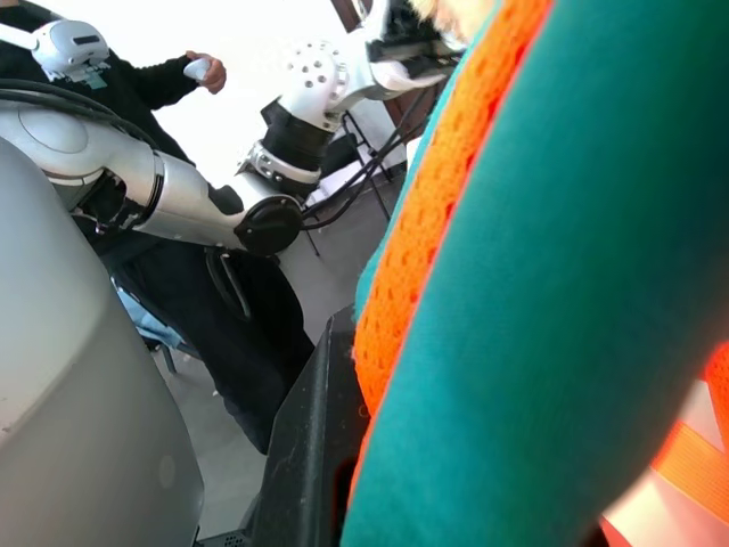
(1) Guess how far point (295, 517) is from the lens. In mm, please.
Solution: 57 mm
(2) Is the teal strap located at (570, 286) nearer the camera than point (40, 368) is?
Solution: yes
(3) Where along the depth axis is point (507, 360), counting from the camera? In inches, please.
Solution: 2 in
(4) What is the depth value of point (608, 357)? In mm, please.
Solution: 54 mm
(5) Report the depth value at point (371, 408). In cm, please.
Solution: 6 cm
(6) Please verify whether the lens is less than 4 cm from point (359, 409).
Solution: no
